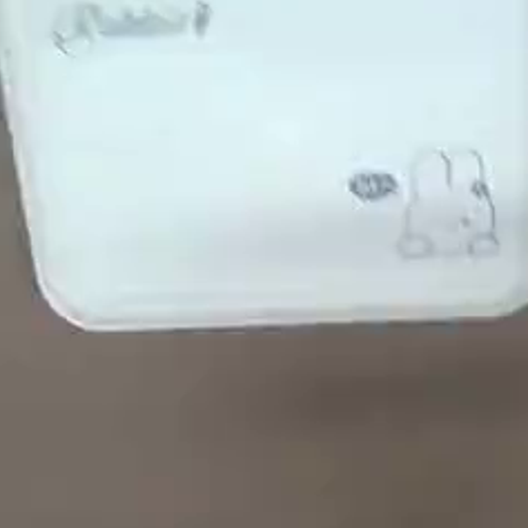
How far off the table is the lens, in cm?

51.8 centimeters

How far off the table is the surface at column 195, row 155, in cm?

0.0 centimeters

